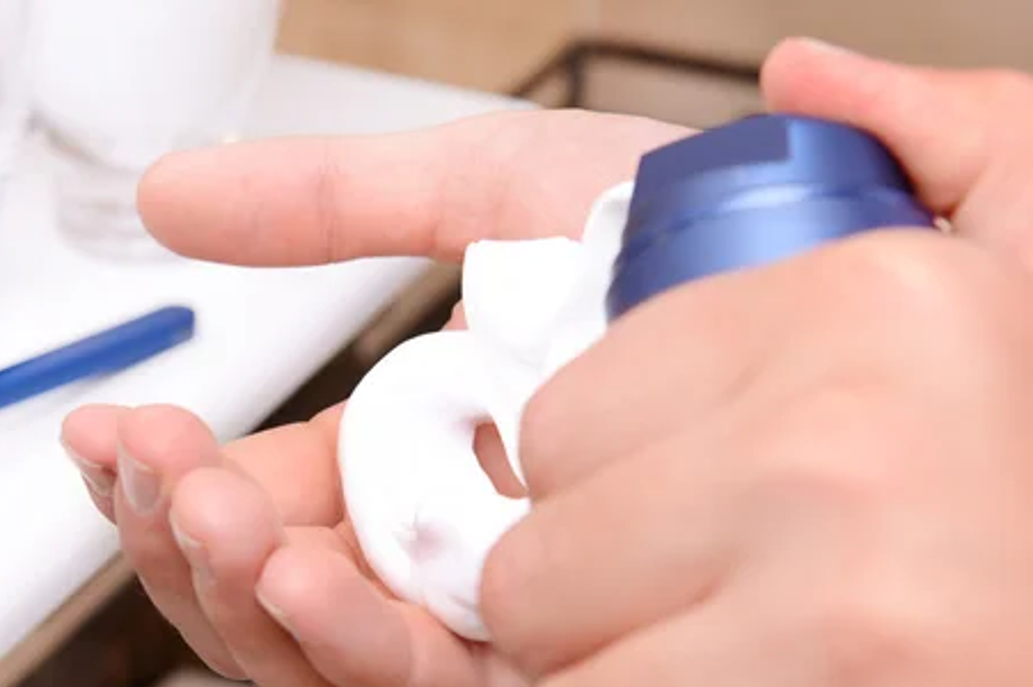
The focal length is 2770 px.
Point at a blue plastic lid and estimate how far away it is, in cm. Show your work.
Location: (754, 200)
Endpoints: (624, 239), (896, 161)
Size in the image = sqrt((896 - 624)^2 + (239 - 161)^2) = 283 px
Physical size ≈ 4.8 cm
Depth = focal length * physical size / size in the image = 2770 * 4.8 / 283 = 47.0 cm
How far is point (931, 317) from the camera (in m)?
0.44
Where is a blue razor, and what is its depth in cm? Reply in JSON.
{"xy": [1, 397], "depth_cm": 66.3}
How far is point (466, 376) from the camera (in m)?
0.57
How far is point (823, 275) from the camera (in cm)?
44.8
